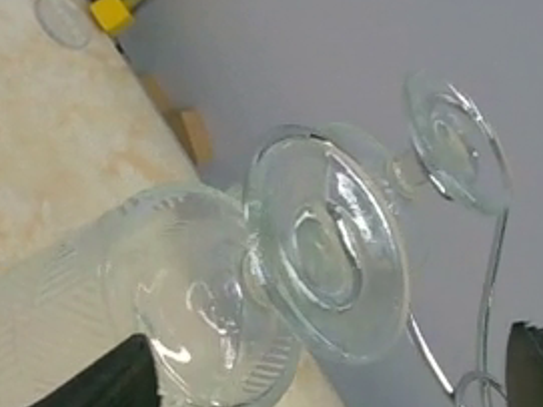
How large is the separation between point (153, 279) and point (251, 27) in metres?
0.57

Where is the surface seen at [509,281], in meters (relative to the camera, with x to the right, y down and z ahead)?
(0.209, 0.068, 0.739)

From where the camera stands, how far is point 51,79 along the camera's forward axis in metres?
0.69

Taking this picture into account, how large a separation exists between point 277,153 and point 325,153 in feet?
0.04

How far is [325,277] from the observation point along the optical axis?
22.2 cm

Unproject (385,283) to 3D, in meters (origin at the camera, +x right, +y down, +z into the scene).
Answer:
(0.030, 0.021, 0.222)

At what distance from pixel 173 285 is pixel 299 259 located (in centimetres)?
3.7

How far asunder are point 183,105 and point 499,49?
1.010 feet

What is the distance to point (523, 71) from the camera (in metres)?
0.68

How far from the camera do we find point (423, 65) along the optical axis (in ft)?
2.36

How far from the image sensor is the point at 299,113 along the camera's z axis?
785mm

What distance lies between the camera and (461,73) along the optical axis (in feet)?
2.31

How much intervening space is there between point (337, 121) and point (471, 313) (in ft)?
0.68

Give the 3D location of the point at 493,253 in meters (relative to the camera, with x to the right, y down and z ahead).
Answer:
(0.191, 0.043, 0.729)

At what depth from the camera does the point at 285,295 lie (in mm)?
225

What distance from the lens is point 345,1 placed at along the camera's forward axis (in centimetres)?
73.4

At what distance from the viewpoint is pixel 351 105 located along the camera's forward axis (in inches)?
29.91
